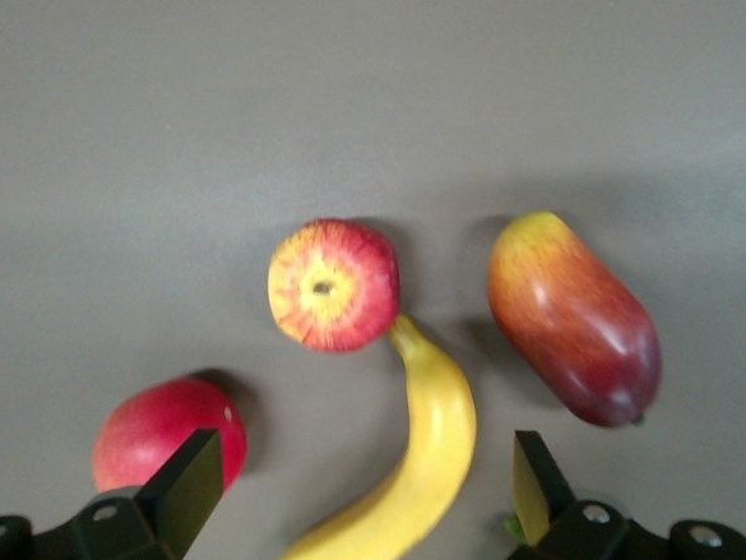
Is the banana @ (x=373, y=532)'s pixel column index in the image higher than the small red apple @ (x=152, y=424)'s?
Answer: yes
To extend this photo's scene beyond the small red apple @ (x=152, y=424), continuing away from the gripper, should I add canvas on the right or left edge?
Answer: left
